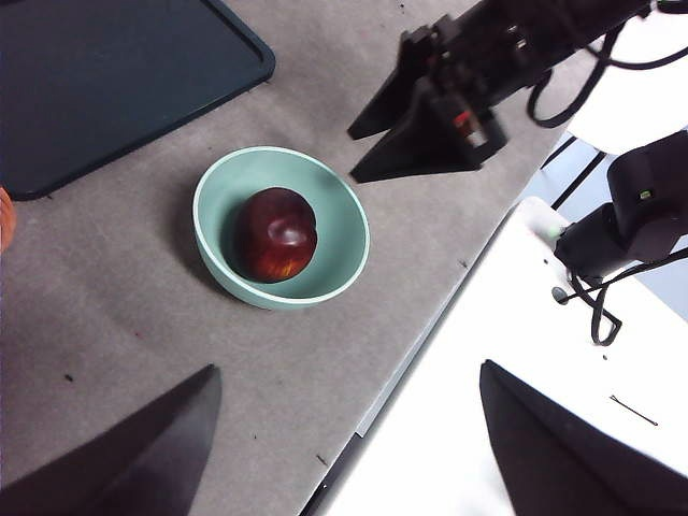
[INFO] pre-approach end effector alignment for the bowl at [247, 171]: left: 0.08 m and up: 0.01 m
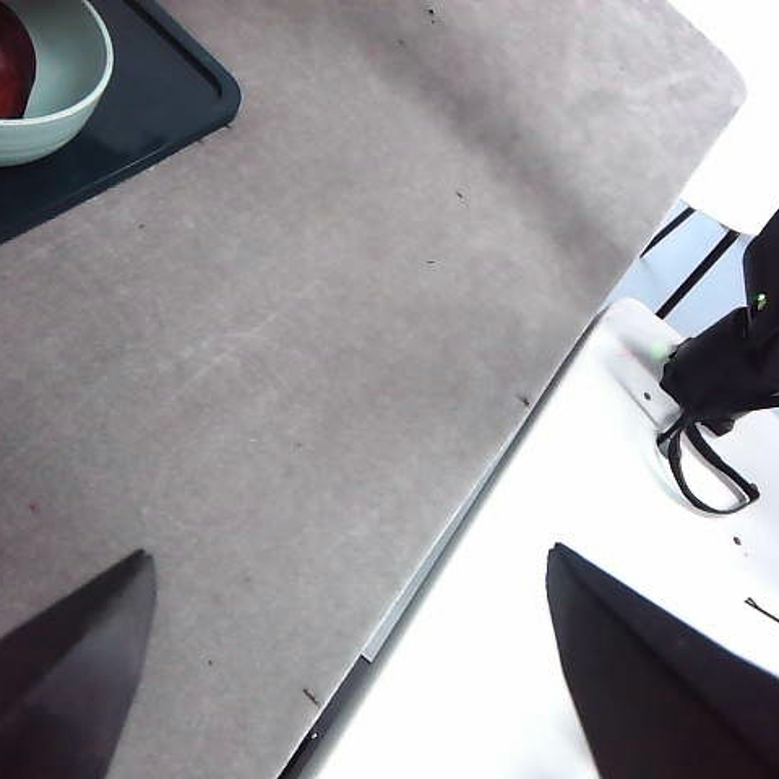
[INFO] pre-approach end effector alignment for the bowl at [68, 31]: left: 0.15 m and up: 0.11 m
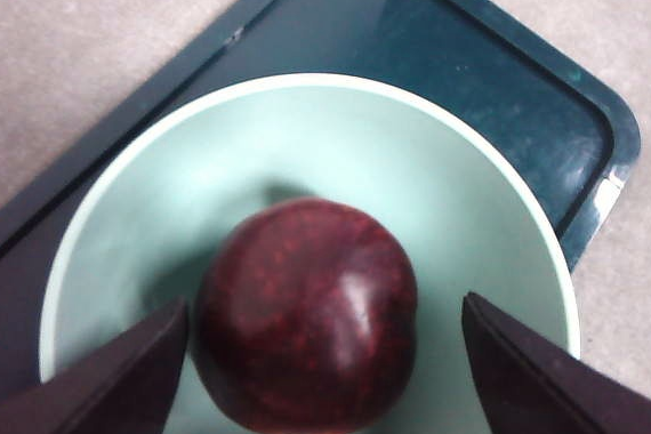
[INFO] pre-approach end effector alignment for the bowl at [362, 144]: right: 0.01 m and up: 0.03 m
